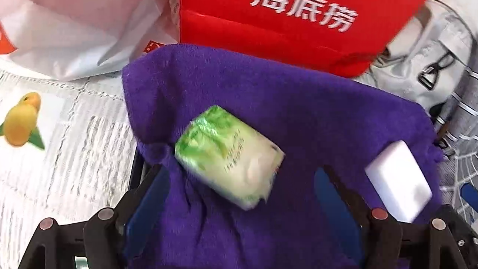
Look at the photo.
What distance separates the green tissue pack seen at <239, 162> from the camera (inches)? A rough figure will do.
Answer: approximately 7 in
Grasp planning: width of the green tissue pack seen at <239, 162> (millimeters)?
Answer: approximately 80 mm
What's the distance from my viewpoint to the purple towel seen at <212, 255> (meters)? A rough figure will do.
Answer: approximately 0.15 m
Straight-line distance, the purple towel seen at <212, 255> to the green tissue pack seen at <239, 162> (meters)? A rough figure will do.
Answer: approximately 0.08 m
